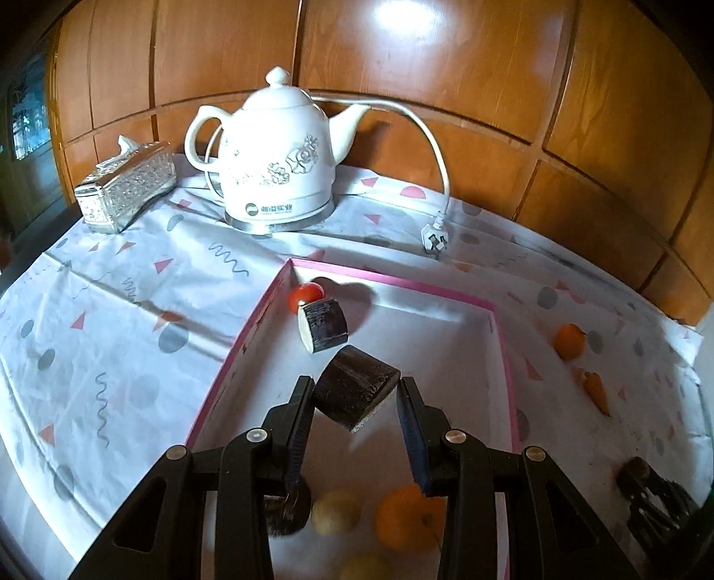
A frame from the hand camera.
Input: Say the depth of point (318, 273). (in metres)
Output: Roughly 0.229 m
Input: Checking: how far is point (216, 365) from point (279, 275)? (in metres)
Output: Roughly 0.084 m
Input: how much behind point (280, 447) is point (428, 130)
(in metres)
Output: Roughly 0.182 m
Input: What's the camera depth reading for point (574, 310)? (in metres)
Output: Roughly 0.265 m
